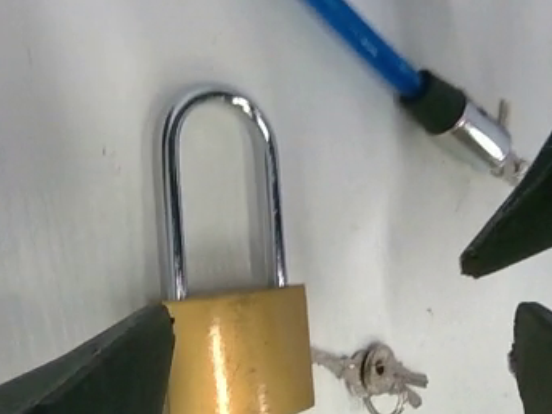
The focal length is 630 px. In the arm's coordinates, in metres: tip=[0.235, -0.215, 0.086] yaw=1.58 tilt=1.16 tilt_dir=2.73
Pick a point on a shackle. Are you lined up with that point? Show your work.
Shackle: at (175, 281)
Where the gripper would land if lowered straight down: (205, 315)
Error right in the picture ≈ -0.003 m
Error up in the picture ≈ 0.010 m
Picture right, in the arm's axes = (cos(yaw), sin(yaw)) = (cos(1.58), sin(1.58)) = (-0.009, 1.000)
Picture up, in the arm's axes = (-sin(yaw), cos(yaw)) = (-1.000, -0.009)
Move = error right * picture right + error up * picture up = -0.003 * (-0.009, 1.000) + 0.010 * (-1.000, -0.009) = (-0.010, -0.003) m
Target = tip + move = (0.235, -0.215) + (-0.010, -0.003) = (0.225, -0.218) m
Distance to move = sqrt((-0.010)^2 + (-0.003)^2) = 0.010 m
Lined up (within 0.02 m)? 0.010 < 0.02, so yes
